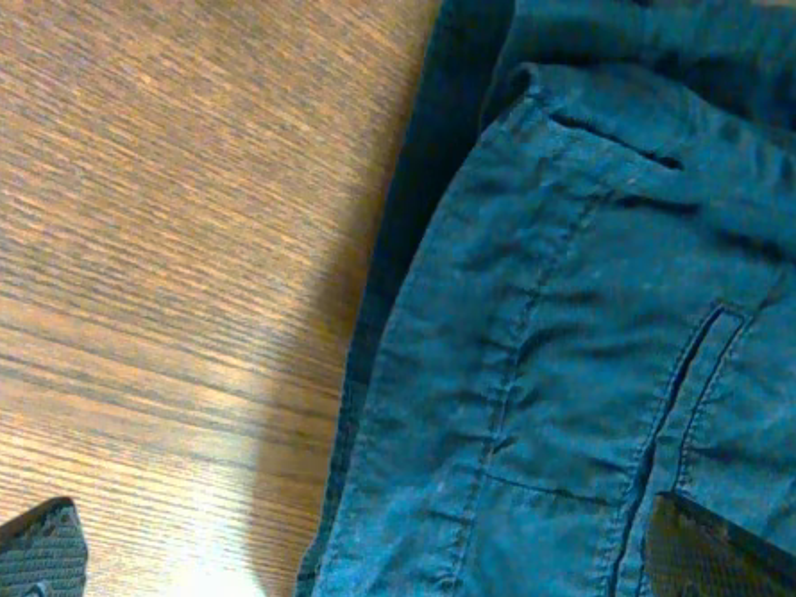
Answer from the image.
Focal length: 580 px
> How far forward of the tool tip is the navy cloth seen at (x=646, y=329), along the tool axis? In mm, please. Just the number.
113
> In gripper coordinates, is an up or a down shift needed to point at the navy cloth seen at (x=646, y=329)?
down
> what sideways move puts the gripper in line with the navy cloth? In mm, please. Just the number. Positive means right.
99
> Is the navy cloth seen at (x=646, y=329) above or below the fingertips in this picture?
above
